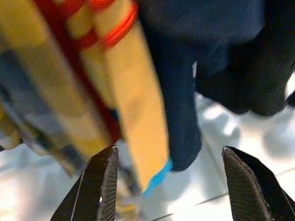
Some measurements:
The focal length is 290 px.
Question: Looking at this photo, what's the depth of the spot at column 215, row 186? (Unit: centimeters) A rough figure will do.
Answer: It's 68 cm away.

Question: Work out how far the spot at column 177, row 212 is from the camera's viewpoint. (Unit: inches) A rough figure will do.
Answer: Depth: 26 in.

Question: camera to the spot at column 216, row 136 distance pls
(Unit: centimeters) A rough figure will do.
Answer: I'd estimate 74 cm.

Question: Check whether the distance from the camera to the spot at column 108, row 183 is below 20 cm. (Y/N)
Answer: Y

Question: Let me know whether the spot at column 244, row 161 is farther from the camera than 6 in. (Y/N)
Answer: N

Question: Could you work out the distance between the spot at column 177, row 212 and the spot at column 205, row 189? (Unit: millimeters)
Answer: ~85 mm

